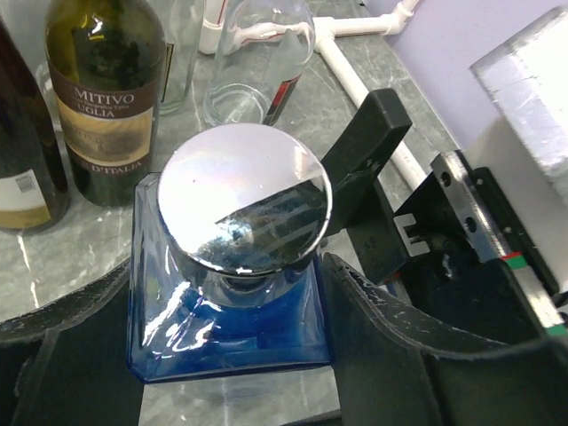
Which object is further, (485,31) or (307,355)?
(485,31)

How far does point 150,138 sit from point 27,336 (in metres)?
0.26

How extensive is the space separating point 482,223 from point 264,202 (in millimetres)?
96

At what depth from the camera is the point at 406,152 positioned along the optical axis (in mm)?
525

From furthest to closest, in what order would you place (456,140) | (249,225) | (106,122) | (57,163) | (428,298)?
1. (456,140)
2. (57,163)
3. (106,122)
4. (428,298)
5. (249,225)

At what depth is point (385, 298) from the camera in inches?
3.87

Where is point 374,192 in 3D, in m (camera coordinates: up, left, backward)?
(0.010, -0.045, -0.196)

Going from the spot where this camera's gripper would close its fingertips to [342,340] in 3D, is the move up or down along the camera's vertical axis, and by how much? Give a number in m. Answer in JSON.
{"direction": "down", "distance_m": 0.020}

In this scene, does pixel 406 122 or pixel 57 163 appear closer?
pixel 406 122

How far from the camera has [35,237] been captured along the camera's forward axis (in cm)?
33.7

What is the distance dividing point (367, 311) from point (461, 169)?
3.57 inches

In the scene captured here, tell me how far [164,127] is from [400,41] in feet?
1.62

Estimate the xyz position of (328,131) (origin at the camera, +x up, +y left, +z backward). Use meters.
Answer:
(0.111, -0.060, -0.531)

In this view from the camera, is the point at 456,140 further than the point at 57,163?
Yes

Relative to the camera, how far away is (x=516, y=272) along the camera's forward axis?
139 mm

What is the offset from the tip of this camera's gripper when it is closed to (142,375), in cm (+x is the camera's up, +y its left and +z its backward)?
(-2.7, 2.5, 4.5)

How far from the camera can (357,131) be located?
0.549ft

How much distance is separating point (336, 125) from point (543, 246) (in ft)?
1.41

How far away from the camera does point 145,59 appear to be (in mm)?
237

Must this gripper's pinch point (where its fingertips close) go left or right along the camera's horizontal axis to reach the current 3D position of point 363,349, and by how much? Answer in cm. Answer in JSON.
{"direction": "right", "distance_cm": 3.4}

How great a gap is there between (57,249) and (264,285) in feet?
1.05

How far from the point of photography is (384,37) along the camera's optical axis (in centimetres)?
71.4

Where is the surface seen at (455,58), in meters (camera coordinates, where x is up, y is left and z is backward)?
(0.252, -0.278, -0.637)

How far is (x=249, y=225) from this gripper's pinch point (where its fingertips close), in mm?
61

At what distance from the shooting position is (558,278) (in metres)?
0.13

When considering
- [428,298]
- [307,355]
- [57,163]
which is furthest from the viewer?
[57,163]

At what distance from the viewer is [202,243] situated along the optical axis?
0.280 feet
